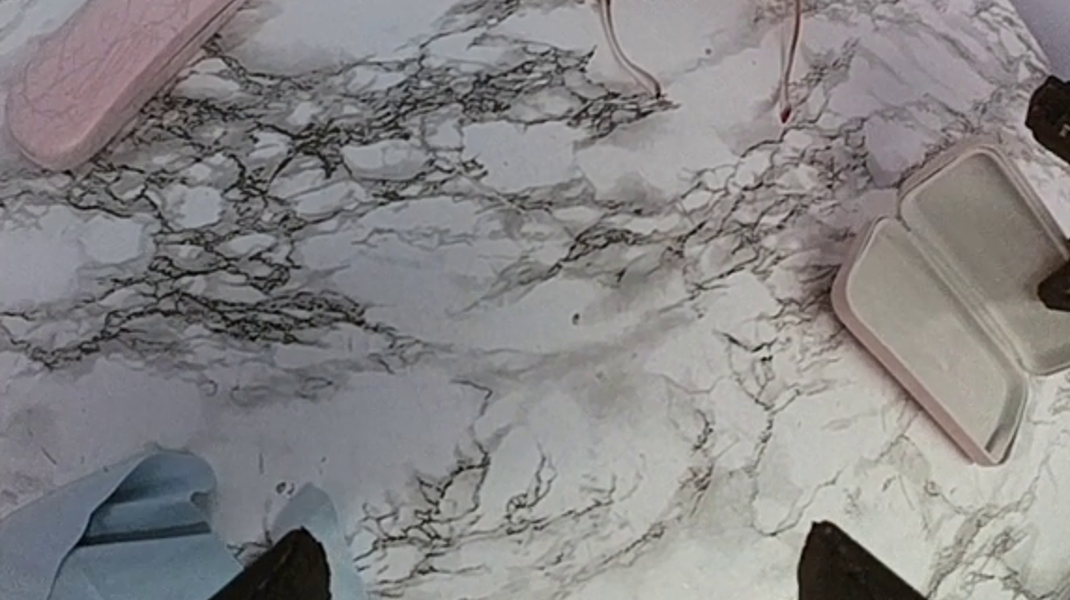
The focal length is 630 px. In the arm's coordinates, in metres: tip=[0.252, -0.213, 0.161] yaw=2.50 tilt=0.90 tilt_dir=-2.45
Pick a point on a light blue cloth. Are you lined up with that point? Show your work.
Light blue cloth: at (98, 567)
Spot straight below the gripper: (454, 534)
Gap right in the image ≈ -0.142 m
Gap up in the image ≈ -0.029 m
Image right, in the arm's axes = (cos(yaw), sin(yaw)) = (cos(2.50), sin(2.50)) = (-0.801, 0.598)
Image up, in the arm's axes = (-sin(yaw), cos(yaw)) = (-0.598, -0.801)
Move = gap right × image right + gap up × image up = -0.142 × (-0.801, 0.598) + (-0.029) × (-0.598, -0.801) = (0.131, -0.062) m
Goal = tip + move = (0.252, -0.213) + (0.131, -0.062) = (0.383, -0.275) m
Distance to move = √(0.131² + (-0.062)²) = 0.145 m
Lined up (within 0.02 m)? 0.145 ≥ 0.02, so no
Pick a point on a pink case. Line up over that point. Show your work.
Pink case: at (139, 30)
Spot straight below the gripper: (454, 534)
Gap right in the image ≈ -0.168 m
Gap up in the image ≈ 0.203 m
Image right, in the arm's axes = (cos(yaw), sin(yaw)) = (cos(2.50), sin(2.50)) = (-0.801, 0.598)
Image up, in the arm's axes = (-sin(yaw), cos(yaw)) = (-0.598, -0.801)
Move = gap right × image right + gap up × image up = -0.168 × (-0.801, 0.598) + 0.203 × (-0.598, -0.801) = (0.013, -0.263) m
Goal = tip + move = (0.252, -0.213) + (0.013, -0.263) = (0.265, -0.476) m
Distance to move = √(0.013² + (-0.263)²) = 0.263 m
Already lined up (within 0.02 m)? 0.263 ≥ 0.02, so no
